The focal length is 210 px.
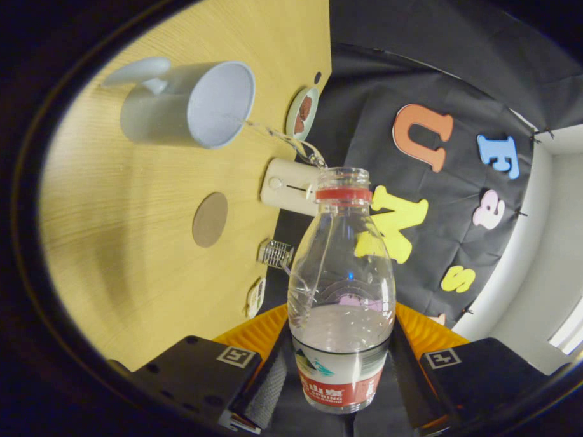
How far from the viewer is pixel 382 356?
0.284ft

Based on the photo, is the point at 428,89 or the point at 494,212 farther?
the point at 494,212

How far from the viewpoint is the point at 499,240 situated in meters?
0.772

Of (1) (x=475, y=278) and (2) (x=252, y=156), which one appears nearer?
(2) (x=252, y=156)

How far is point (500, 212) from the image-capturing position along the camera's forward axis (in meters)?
0.732

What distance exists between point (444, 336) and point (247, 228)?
49.5 cm

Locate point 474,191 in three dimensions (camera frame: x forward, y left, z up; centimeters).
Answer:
(73.2, -89.1, 16.7)

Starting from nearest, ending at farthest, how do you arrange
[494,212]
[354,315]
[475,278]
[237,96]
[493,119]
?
[354,315] < [237,96] < [493,119] < [494,212] < [475,278]

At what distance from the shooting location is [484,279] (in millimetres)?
857

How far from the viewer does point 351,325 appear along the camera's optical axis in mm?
86

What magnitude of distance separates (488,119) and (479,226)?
69.6 centimetres

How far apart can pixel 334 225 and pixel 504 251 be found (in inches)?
58.62

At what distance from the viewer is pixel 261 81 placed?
0.294 metres

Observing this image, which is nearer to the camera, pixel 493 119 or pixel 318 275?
pixel 318 275

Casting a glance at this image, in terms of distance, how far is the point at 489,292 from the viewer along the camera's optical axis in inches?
37.17

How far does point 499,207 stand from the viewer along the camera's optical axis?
0.724 metres

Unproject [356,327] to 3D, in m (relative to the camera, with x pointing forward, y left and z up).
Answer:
(0.085, -0.028, -0.062)

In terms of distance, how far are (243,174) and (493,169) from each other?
3.874 ft

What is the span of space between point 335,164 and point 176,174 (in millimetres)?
664

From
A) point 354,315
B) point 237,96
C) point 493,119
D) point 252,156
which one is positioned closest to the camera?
point 354,315

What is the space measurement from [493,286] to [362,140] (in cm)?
156.2

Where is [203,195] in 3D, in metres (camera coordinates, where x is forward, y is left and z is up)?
(0.306, 0.141, 0.041)

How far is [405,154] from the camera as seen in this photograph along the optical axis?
2.425 feet
